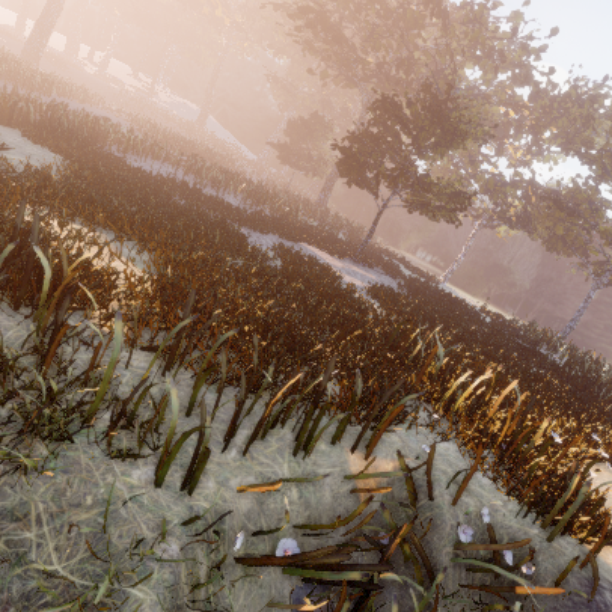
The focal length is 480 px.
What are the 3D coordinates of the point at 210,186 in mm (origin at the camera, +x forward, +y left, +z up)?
(26875, 5057, 6462)

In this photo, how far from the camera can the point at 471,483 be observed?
6729 mm

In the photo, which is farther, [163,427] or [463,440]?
[463,440]

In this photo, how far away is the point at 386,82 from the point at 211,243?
25.4m

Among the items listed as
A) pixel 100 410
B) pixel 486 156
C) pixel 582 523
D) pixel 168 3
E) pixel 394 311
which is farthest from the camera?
pixel 168 3

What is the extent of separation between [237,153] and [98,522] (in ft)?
207

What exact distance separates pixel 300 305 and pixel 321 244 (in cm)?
1243

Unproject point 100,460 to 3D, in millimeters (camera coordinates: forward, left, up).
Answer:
(4289, 1744, -1335)

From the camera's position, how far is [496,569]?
5133mm

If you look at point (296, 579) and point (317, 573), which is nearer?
point (317, 573)

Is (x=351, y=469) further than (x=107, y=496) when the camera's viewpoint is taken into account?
Yes

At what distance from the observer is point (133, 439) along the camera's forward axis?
4.72m

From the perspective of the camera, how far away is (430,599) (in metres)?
4.96

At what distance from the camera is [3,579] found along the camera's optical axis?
3391 mm

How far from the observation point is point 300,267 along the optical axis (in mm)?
14222

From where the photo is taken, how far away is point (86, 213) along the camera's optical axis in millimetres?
10289

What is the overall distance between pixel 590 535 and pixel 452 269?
4091cm

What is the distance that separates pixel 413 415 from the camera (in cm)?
781

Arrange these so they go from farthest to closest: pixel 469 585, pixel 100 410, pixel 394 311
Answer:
pixel 394 311
pixel 469 585
pixel 100 410

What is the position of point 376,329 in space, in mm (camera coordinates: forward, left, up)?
(11933, -1796, -600)

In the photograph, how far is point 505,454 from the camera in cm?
784

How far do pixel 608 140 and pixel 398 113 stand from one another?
21217mm

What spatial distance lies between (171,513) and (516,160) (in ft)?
153
